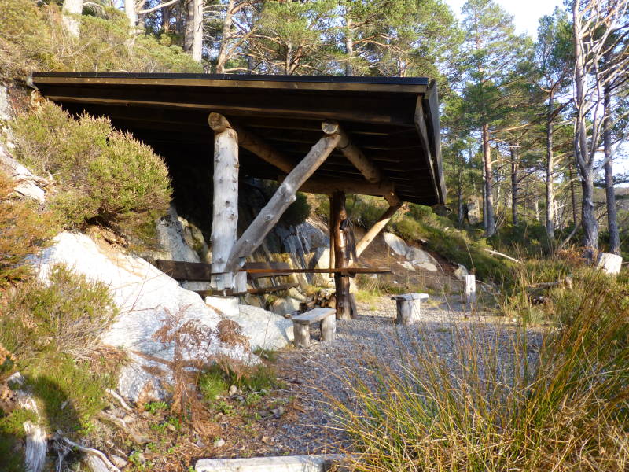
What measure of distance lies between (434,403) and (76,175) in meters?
4.44

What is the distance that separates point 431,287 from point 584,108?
20.8 feet

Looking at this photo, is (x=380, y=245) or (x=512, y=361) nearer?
(x=512, y=361)

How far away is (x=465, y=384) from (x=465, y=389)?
0.25 m

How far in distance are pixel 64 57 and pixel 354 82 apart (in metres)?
5.68

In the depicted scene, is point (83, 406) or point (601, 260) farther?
point (601, 260)

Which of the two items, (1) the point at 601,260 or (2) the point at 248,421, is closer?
(2) the point at 248,421

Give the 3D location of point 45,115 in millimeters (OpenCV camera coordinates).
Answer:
(-3369, -1510, 5035)

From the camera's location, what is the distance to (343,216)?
7359mm

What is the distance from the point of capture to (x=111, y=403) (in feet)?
8.55

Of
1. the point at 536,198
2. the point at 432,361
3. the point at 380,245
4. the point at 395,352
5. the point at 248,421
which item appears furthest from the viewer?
the point at 536,198

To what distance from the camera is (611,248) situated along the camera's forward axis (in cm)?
1245

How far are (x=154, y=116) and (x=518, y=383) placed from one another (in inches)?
194

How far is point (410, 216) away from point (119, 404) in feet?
51.1

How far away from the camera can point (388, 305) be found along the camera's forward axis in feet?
33.2

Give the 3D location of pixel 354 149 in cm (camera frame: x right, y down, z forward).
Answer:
(51, -108, 502)

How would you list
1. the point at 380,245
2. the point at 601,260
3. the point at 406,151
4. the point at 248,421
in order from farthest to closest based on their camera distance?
the point at 380,245 → the point at 601,260 → the point at 406,151 → the point at 248,421

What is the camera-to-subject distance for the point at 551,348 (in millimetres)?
2033

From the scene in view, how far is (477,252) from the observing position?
15164 mm

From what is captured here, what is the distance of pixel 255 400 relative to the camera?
122 inches

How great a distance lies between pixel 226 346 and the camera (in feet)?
11.4

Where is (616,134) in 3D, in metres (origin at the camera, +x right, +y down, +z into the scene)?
(13.08, -4.42, 17.45)

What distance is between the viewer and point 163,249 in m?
6.20
